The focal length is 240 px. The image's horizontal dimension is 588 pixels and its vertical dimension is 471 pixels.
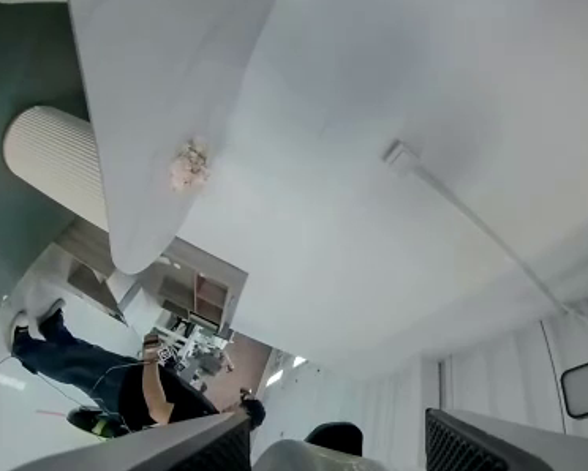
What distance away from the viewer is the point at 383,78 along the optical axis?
28.75 inches

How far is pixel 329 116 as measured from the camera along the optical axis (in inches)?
34.57

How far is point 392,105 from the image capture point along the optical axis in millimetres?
812

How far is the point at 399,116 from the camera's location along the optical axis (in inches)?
33.30

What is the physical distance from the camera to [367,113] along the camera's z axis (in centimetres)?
85.3

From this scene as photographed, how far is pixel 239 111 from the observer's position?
2.845 feet

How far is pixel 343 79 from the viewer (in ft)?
2.460

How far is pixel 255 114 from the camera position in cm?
87.9

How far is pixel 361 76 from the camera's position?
734mm
